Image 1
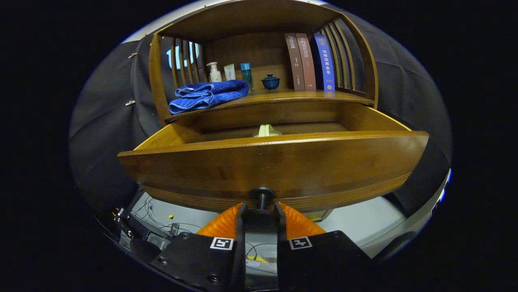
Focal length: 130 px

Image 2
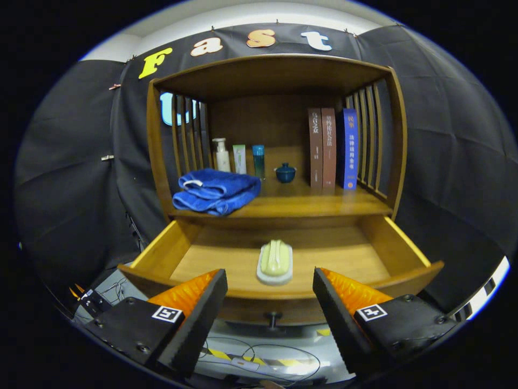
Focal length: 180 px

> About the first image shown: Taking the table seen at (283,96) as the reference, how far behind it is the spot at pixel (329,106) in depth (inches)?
3.6
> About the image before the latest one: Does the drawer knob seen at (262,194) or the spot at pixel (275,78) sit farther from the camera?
spot at pixel (275,78)
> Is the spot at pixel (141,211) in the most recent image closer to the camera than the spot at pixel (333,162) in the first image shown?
no
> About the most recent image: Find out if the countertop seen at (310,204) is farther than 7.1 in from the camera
yes
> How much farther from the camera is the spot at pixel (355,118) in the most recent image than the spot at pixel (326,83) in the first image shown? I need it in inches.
2.3
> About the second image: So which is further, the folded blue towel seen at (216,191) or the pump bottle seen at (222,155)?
pump bottle
